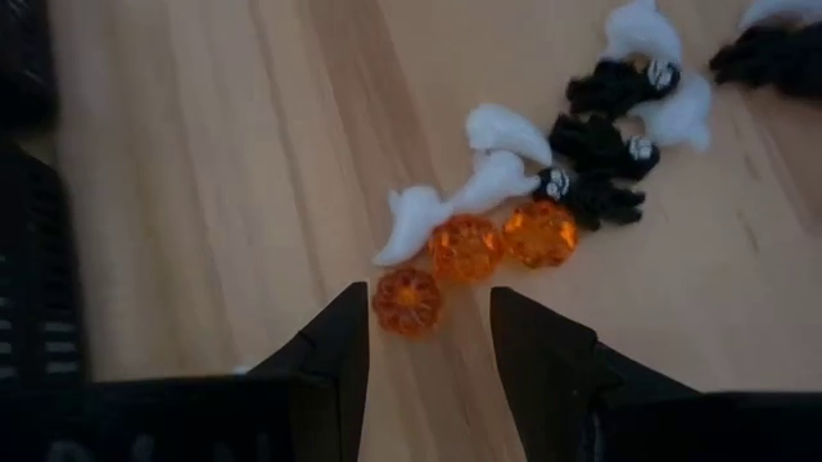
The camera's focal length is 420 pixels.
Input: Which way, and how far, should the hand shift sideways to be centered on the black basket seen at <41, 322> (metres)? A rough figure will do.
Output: From here, 0.13 m to the left.
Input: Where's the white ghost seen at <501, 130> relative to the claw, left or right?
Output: Going by the photo, right.
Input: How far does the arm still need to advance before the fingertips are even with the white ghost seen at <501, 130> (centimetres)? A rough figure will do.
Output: Roughly 4 cm.
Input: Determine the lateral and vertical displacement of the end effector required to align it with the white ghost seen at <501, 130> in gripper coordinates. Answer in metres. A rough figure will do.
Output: Shift 0.02 m to the right and 0.04 m up.
